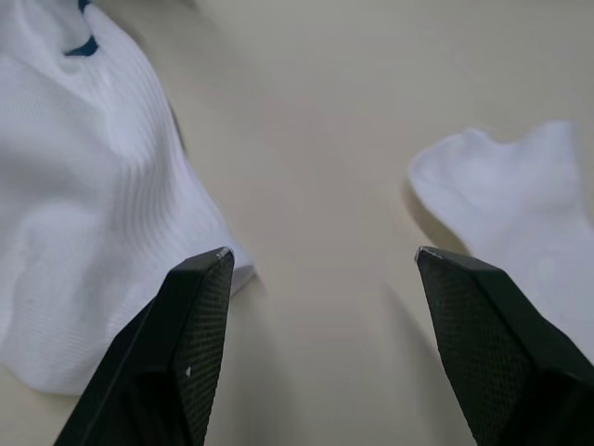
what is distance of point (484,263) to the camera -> 8.2 cm
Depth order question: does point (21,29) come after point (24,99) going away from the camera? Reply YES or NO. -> YES
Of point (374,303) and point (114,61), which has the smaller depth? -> Point (374,303)
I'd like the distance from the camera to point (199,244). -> 13.4 cm
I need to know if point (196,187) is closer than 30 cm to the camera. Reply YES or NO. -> YES
